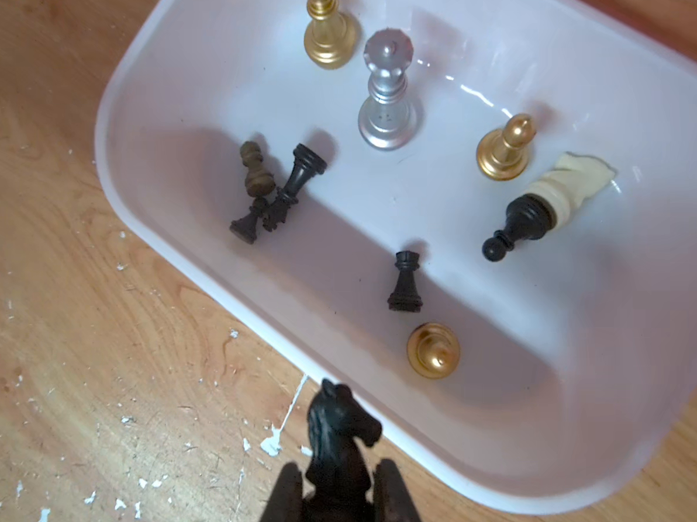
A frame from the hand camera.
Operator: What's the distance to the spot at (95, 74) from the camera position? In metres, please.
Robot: 0.248 m
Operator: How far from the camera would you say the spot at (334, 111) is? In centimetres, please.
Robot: 22.3 cm
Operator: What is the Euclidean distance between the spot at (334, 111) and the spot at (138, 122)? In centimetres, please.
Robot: 10.1 cm
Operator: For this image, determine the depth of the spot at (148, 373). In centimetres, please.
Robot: 22.1 cm
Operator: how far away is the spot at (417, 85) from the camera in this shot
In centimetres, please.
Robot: 21.8 cm
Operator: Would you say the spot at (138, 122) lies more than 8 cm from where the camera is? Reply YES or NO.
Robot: YES
